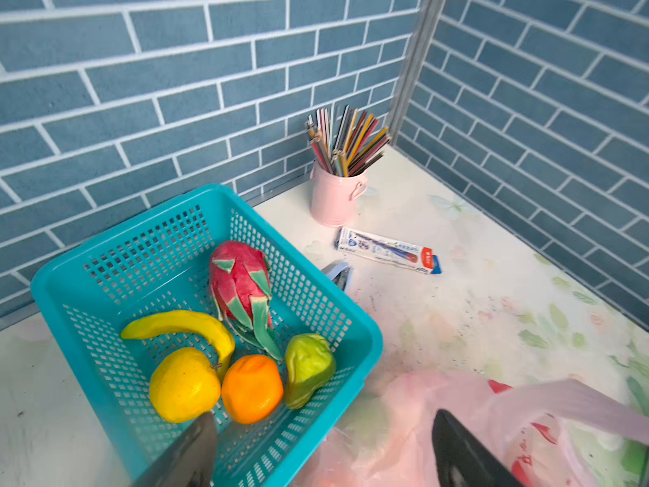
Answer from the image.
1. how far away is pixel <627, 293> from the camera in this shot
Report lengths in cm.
Around 56.2 centimeters.
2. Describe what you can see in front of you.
A teal plastic basket holding colourful fruit, some of which may be toy pieces, sits on a pale floral-patterned surface in a corner with blue-grey brick-patterned walls. Behind it are a pink container packed with pencils and a narrow printed box. A pinkish translucent plastic bag lies in the foreground, near your dark gripper fingers.
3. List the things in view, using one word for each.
Basket, banana, orange, dragonfruit, pencils, container, box, bag, walls, gripper
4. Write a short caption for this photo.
A teal basket of colourful fruit sits on a floral surface near a pink pencil holder.
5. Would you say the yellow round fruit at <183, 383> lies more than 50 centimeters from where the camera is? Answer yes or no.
No.
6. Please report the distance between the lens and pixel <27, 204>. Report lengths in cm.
Around 33.9 centimeters.
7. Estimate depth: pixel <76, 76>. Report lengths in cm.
Around 30.7 centimeters.
